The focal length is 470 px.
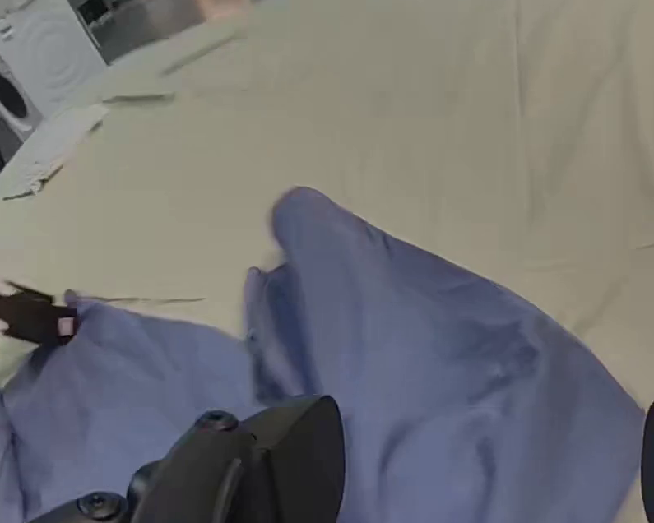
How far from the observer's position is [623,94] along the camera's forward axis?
1.026 ft

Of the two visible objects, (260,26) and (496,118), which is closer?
(496,118)

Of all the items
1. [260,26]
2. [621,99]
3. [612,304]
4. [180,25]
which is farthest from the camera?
[180,25]

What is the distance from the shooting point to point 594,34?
380 millimetres

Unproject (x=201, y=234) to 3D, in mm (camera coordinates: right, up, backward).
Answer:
(-123, 23, -454)

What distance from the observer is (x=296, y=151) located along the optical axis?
46.5cm

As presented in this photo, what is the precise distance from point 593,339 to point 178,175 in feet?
1.58

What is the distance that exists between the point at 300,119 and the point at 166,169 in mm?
197

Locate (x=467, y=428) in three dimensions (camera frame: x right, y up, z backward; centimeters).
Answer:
(6.4, -8.3, -21.5)

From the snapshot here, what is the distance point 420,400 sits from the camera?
9.26 inches

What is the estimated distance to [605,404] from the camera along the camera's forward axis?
0.633 feet

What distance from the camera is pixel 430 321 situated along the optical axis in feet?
0.83

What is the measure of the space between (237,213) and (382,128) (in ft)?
0.52

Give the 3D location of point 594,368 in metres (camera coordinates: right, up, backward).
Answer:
(0.129, -0.058, -0.204)

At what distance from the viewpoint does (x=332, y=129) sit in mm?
461

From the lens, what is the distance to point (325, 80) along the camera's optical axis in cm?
53.9

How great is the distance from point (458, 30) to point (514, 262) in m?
0.35

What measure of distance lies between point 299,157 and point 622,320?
0.33 metres

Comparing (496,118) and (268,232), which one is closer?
(496,118)

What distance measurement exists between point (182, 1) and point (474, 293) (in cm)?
510.2

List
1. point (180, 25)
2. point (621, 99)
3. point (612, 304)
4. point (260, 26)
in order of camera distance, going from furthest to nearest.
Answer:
point (180, 25) > point (260, 26) > point (621, 99) > point (612, 304)

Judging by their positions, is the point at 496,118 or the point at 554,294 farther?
the point at 496,118

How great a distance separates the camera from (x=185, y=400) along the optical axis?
33.6cm
